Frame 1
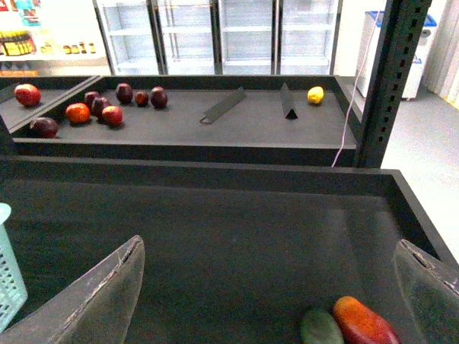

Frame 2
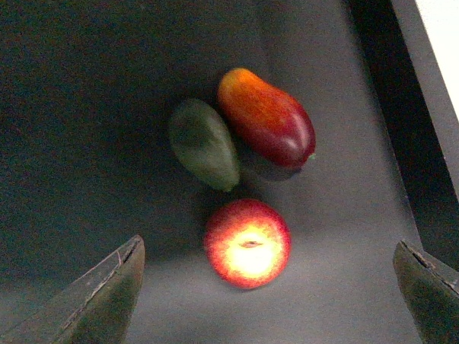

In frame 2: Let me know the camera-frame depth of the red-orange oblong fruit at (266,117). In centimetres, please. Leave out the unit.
30.0
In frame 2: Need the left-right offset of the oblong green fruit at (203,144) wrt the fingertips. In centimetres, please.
4.7 to the left
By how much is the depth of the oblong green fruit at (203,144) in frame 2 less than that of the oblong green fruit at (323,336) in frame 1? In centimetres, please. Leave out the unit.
15.2
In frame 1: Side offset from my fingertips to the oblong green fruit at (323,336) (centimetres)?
10.9 to the right
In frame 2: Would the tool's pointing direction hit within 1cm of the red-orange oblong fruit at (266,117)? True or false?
False.
